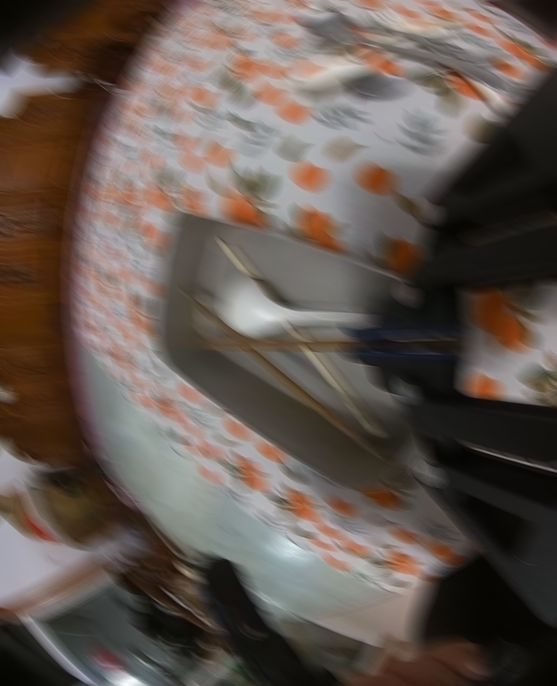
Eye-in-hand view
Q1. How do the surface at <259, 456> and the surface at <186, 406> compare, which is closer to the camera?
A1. The surface at <259, 456>.

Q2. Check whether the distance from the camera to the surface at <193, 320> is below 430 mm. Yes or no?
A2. Yes.

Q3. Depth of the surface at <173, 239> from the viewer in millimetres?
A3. 174 mm.

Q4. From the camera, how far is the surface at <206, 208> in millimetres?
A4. 216 mm.

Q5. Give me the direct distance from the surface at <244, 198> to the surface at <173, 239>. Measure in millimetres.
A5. 68 mm.

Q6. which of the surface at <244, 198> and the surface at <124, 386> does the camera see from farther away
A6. The surface at <124, 386>.

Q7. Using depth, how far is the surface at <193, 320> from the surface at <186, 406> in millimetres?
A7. 125 mm.

